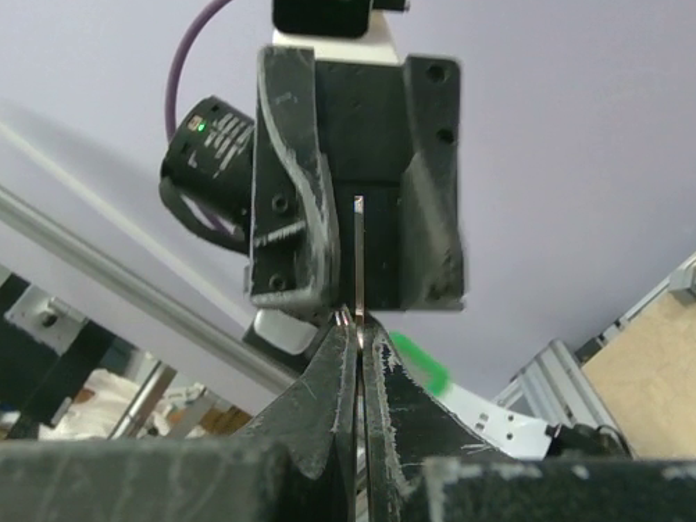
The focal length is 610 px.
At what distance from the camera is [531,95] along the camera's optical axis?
2.461ft

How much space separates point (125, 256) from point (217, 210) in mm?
656

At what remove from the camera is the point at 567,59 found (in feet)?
2.386

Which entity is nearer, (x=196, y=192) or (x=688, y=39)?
(x=196, y=192)

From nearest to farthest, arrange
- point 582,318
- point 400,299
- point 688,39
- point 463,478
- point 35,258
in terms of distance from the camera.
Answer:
point 463,478
point 400,299
point 688,39
point 582,318
point 35,258

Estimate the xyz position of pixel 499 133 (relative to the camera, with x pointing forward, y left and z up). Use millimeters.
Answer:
(775, -196, 164)

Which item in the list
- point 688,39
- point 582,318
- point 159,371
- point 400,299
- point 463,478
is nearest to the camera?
point 463,478

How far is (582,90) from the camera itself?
2.436ft

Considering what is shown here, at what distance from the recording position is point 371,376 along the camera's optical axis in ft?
0.351

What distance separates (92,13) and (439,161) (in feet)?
2.337

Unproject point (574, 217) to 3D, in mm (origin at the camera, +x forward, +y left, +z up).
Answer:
(815, -310, 60)

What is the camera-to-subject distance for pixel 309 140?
0.204m

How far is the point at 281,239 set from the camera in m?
0.217

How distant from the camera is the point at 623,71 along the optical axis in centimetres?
72.7

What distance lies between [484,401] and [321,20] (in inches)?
17.65

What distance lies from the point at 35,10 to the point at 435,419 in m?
0.862

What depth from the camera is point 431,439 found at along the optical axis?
79 millimetres

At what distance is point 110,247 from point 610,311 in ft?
2.461

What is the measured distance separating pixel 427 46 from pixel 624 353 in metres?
0.468

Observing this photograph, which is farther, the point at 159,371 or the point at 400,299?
the point at 159,371

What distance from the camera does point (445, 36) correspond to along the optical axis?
72.9cm

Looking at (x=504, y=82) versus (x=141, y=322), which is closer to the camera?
(x=504, y=82)

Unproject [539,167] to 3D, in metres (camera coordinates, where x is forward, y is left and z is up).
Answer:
(0.789, -0.254, 0.124)
